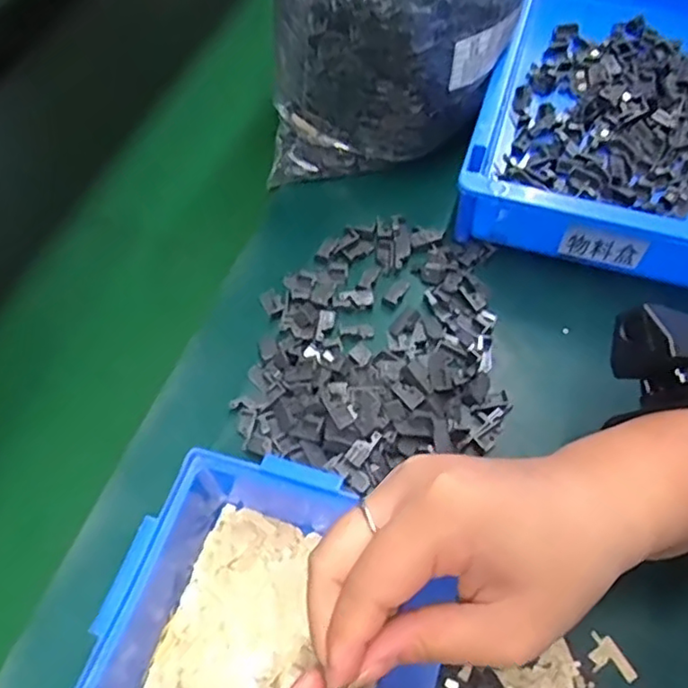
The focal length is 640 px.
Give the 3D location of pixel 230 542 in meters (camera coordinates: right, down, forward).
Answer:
(-0.058, 0.102, 0.330)

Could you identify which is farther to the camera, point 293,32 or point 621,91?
point 621,91

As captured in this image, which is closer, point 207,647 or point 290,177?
point 207,647

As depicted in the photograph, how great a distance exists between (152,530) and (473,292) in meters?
0.241

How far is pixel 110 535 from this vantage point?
0.335 metres

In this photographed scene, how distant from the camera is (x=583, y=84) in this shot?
484mm

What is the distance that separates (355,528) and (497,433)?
0.167 meters

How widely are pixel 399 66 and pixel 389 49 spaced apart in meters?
0.014

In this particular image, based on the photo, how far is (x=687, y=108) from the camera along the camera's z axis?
0.463 m

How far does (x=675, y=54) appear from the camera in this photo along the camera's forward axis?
48.9 centimetres

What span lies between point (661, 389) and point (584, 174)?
21.0 cm

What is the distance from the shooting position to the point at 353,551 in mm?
217

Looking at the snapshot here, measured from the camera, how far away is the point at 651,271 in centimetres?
39.4

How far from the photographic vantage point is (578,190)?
43.2 centimetres

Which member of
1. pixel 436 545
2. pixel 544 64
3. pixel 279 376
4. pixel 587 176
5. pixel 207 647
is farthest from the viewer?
pixel 544 64

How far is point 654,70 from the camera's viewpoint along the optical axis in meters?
0.486

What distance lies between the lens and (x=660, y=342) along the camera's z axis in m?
0.269

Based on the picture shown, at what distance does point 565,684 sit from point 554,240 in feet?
0.834

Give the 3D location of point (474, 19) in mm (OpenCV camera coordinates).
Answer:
(77, -190, 370)

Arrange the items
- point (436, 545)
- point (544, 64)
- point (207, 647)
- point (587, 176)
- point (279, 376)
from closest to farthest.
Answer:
point (436, 545)
point (207, 647)
point (279, 376)
point (587, 176)
point (544, 64)

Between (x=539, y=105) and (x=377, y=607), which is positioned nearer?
(x=377, y=607)

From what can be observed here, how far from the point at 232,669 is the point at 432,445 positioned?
14.8cm

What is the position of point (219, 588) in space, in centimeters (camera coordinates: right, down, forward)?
(-6.1, 12.1, 31.7)
